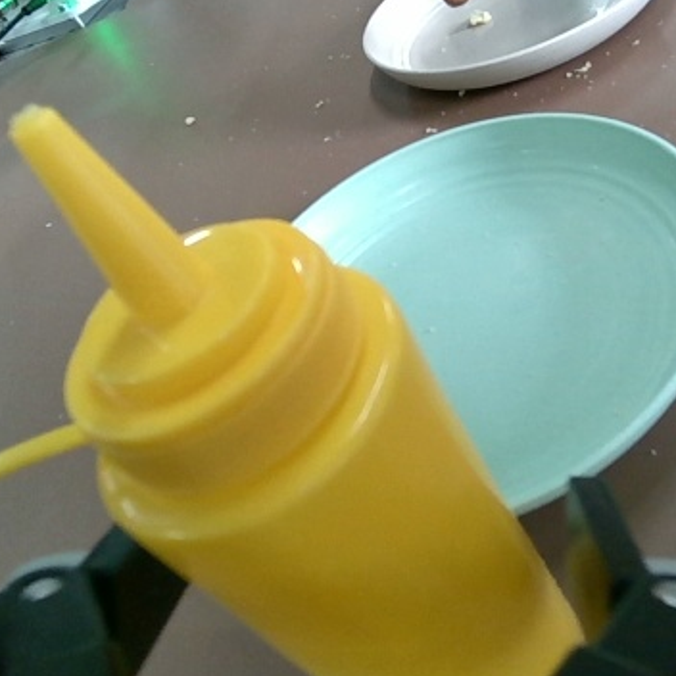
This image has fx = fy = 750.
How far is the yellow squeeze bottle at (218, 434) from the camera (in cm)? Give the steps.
Physical span: about 4.4 cm
Edge pixels: (104, 500), (406, 326)
Span in the image = sqrt((406 - 104)^2 + (500 - 326)^2) = 349 px
Distance = focal length * physical span / span in the image = 750 * 4.4 / 349 = 9.5 cm
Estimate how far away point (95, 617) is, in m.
0.104
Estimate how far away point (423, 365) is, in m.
0.107
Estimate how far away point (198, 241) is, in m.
0.100
